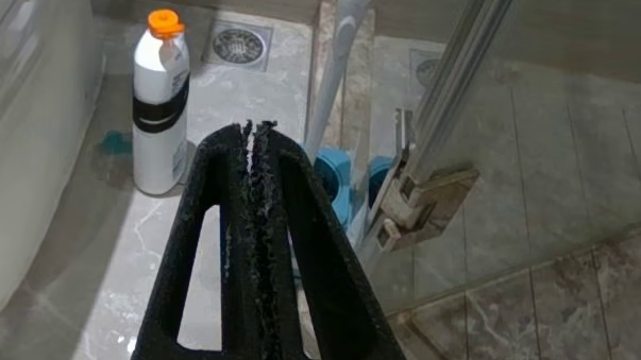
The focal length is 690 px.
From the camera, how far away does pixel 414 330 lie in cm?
78.7

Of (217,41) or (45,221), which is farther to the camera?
(217,41)

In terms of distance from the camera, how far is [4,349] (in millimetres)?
679

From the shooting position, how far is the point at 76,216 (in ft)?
2.604

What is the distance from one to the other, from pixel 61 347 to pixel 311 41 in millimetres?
593

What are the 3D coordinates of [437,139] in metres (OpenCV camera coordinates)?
(0.075, -0.027, 0.483)

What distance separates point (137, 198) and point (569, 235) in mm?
495

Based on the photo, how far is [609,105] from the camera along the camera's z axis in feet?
1.839

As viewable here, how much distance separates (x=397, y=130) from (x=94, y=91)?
0.455 meters

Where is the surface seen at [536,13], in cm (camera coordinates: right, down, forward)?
(11.5, -9.2, 40.6)

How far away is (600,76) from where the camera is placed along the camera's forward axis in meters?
0.510

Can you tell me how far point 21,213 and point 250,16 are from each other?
51.3 cm

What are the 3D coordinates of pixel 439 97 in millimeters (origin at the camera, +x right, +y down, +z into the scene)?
(73, -53, 461)

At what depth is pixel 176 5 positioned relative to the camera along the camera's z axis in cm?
103.6

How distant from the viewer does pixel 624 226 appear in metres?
0.871

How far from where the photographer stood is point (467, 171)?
0.540 m

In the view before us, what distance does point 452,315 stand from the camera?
0.802 metres

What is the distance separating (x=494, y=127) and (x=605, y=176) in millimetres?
246

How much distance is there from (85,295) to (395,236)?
1.225ft
